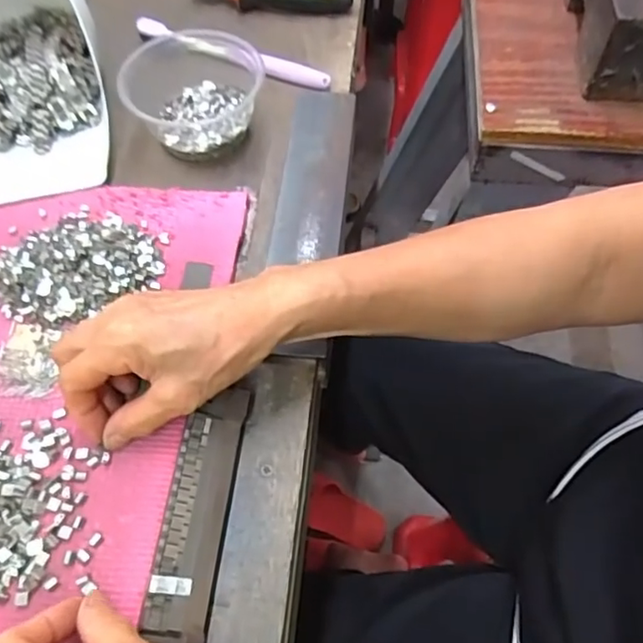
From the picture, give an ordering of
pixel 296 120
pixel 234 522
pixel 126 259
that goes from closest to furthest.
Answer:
pixel 234 522 < pixel 126 259 < pixel 296 120

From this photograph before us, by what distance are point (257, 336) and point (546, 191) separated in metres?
0.406

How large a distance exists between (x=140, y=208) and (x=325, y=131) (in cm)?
15.7

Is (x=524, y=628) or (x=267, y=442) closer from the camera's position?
(x=267, y=442)

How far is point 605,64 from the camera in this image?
516 mm

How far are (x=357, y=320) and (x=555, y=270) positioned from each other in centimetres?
11.7

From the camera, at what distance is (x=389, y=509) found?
1000mm

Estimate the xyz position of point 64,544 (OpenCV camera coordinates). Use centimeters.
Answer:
(-13.7, 11.9, 31.2)

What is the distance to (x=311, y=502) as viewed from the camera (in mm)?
984

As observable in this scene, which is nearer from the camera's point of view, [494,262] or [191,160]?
[494,262]

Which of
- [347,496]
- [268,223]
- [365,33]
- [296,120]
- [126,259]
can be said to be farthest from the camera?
[365,33]

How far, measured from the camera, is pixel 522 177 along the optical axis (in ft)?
1.892

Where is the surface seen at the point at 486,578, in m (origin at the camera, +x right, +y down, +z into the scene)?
(0.146, 0.228, 0.522)

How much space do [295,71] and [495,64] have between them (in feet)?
0.673

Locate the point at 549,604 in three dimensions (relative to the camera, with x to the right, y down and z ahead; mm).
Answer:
(155, 193, 400)

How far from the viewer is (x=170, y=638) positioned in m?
0.285

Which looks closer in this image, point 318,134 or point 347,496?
point 318,134

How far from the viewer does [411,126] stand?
876 mm

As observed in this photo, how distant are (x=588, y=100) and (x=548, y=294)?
0.294 m

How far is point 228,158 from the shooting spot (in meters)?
0.471

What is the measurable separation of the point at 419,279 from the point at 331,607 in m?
0.322

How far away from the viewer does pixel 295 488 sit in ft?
1.114

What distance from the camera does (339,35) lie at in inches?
21.27
